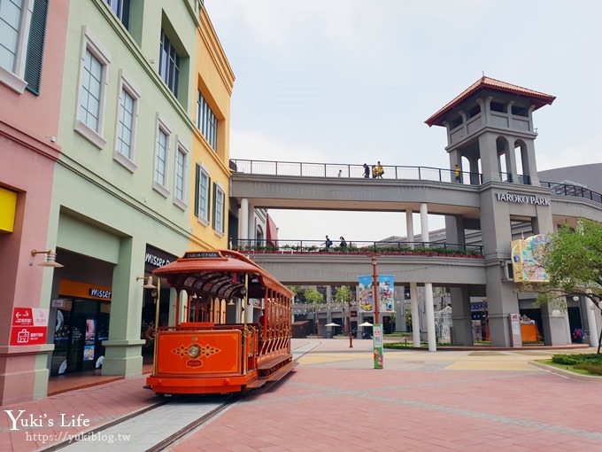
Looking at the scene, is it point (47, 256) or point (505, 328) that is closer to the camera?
point (47, 256)

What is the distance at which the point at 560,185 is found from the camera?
35156 mm

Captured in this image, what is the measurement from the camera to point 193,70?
20.0 meters

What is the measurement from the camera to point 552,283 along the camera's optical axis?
1775 cm

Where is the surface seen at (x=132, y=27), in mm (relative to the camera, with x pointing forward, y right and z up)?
(14914, -5250, 6187)

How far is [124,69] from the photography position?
535 inches

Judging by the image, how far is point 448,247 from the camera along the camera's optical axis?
3139 cm

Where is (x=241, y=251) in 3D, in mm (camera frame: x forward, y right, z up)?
(27203, -3393, -1433)

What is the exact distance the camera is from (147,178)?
603 inches

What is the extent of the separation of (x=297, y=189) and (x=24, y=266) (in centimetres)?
2006

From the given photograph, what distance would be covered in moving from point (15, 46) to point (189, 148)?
1012 centimetres

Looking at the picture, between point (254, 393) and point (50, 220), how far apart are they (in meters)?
6.01

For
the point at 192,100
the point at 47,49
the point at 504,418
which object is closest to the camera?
the point at 504,418

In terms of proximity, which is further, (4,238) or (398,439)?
(4,238)

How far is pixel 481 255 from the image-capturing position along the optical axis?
1180 inches

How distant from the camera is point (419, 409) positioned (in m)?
9.21

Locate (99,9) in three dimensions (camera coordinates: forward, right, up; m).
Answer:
(12.23, -5.14, 5.53)

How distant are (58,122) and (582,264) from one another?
655 inches

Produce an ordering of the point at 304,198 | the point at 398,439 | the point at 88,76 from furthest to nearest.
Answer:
the point at 304,198 > the point at 88,76 > the point at 398,439

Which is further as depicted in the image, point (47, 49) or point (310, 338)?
point (310, 338)

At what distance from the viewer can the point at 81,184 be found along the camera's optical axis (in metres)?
11.4

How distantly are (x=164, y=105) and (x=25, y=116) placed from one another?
25.5 ft

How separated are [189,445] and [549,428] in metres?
5.53
